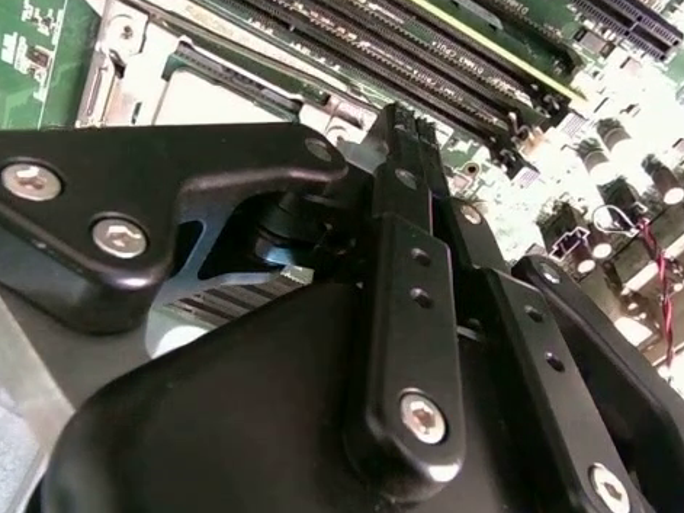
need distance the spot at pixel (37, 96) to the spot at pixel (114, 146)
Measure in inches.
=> 4.9 inches
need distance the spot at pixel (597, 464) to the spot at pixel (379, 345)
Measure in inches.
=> 1.3 inches
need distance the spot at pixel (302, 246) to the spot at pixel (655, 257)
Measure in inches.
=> 5.4 inches
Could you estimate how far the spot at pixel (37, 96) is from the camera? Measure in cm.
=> 18.9 centimetres
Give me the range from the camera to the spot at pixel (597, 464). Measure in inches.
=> 3.0 inches
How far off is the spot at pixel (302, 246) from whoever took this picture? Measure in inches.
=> 4.6 inches
